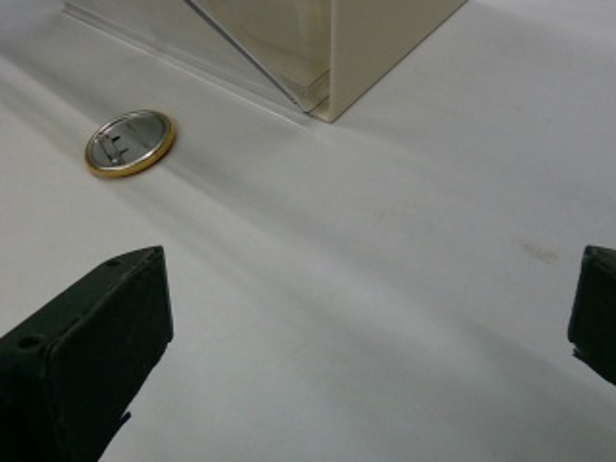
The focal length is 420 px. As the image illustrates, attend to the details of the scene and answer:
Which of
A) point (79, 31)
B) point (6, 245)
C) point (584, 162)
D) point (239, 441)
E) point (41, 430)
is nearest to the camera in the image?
point (41, 430)

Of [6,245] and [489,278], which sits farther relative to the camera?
[6,245]

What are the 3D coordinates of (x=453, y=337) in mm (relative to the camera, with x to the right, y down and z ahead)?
(43, 32, 121)

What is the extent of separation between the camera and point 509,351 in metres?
0.116

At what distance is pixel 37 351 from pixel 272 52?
146mm

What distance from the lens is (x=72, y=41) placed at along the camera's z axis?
28.4 cm

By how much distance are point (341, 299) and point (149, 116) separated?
140 millimetres

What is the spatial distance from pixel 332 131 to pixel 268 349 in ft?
0.329

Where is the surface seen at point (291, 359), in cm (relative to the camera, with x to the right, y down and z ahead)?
(-0.5, 3.9, 12.7)

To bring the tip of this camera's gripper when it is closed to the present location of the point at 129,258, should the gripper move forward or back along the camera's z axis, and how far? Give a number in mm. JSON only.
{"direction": "back", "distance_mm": 34}

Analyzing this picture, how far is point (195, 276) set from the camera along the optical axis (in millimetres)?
152

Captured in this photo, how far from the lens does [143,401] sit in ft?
0.419

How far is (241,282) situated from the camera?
147 mm

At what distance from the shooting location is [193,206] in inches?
6.81

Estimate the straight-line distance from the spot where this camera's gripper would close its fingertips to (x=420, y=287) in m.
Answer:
0.032

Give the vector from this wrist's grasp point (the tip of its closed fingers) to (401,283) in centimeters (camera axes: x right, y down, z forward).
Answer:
(1.6, 1.1, 2.3)

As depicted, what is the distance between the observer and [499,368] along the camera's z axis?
4.49 inches

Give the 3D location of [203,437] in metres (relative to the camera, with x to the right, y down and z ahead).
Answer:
(-0.029, 0.058, 0.118)

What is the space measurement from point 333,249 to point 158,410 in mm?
74

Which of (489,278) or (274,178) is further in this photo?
(274,178)

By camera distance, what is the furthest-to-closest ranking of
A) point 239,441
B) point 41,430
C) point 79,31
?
point 79,31 → point 239,441 → point 41,430

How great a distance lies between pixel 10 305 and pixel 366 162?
0.145 metres

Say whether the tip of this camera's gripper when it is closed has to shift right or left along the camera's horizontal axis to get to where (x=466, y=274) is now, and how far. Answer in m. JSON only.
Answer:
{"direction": "right", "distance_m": 0.037}

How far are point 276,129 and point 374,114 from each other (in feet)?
0.148

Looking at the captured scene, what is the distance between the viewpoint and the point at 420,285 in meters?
0.134

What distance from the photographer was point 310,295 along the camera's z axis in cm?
13.9

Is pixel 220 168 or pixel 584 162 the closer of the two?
pixel 584 162
